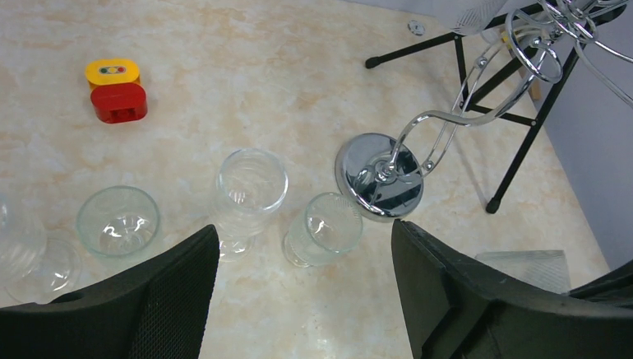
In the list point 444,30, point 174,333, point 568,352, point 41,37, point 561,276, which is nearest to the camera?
point 568,352

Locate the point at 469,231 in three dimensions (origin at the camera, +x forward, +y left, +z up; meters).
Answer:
(0.582, -0.250, -0.085)

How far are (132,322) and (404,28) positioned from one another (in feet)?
2.588

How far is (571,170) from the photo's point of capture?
2.493 ft

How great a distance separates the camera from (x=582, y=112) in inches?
29.74

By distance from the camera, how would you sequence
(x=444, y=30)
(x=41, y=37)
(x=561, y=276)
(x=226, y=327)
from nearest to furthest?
(x=561, y=276) < (x=226, y=327) < (x=41, y=37) < (x=444, y=30)

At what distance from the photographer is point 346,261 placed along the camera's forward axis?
0.489 metres

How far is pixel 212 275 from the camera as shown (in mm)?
135

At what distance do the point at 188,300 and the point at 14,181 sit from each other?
416mm

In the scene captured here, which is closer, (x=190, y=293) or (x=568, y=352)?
(x=568, y=352)

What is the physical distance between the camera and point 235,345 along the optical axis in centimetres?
39.9

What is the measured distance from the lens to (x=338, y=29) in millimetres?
678

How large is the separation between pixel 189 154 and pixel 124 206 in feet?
0.527

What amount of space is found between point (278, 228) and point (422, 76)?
43.7cm

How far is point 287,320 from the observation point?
43.0 centimetres

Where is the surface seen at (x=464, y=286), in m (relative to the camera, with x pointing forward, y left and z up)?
(0.082, -0.034, -0.025)

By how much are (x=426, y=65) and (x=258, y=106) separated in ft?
1.237

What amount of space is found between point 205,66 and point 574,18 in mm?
457

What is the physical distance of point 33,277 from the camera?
361 millimetres

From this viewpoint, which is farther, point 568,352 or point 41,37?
point 41,37

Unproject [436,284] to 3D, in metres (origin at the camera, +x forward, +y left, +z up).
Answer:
(0.098, -0.033, -0.029)

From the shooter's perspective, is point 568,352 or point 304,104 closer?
point 568,352

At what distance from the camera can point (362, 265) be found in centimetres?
49.3
